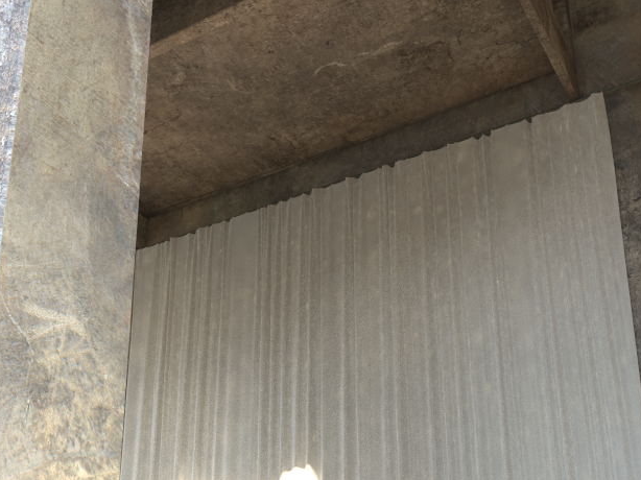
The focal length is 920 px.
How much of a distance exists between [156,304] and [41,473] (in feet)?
39.9

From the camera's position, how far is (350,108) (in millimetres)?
13476

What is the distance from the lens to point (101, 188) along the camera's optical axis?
3397 mm

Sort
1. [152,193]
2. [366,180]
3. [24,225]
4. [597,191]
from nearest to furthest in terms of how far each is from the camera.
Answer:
[24,225] → [597,191] → [366,180] → [152,193]

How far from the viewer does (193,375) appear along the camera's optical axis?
13691 millimetres

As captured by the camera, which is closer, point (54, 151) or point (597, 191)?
point (54, 151)

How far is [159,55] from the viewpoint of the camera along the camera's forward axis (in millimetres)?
12547

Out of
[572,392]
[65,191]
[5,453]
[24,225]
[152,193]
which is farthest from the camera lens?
[152,193]

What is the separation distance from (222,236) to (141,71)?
10801mm

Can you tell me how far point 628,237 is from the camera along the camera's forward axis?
1123 cm

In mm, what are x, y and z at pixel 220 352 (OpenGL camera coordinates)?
(-1480, -1646, -13555)

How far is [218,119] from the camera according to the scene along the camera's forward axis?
13673 mm

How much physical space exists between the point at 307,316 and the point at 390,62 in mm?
3539

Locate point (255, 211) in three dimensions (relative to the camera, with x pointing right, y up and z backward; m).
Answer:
(-1.00, 0.42, -14.44)

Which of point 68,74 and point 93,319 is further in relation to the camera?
point 68,74

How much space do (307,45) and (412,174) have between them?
224 centimetres

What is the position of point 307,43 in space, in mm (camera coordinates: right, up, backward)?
(-168, 2440, -12378)

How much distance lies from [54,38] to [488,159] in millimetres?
9769

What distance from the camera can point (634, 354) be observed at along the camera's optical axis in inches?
408

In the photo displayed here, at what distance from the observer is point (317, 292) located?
1317 centimetres

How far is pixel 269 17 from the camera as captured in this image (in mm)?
11989

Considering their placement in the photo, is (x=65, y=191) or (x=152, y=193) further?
(x=152, y=193)

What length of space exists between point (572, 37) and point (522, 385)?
492cm
